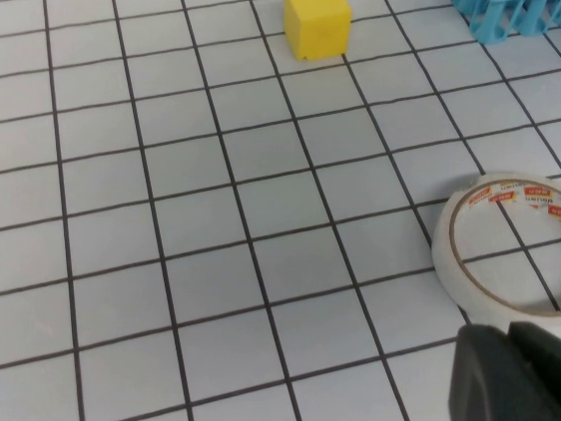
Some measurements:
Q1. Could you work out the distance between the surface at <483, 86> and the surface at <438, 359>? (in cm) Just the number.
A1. 21.5

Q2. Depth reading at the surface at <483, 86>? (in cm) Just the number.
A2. 43.8

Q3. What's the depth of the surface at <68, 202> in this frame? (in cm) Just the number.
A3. 36.4

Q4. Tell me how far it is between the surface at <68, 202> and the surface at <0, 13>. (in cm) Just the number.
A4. 19.4

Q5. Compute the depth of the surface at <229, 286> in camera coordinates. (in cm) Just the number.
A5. 33.6

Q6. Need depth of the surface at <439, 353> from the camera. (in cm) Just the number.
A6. 31.9

